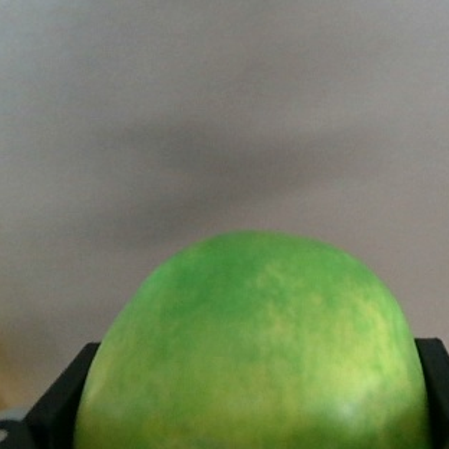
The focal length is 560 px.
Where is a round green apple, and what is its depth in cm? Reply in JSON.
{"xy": [258, 369], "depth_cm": 10.8}
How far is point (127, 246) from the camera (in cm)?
38.4
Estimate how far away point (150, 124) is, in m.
0.348
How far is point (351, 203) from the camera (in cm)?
36.1
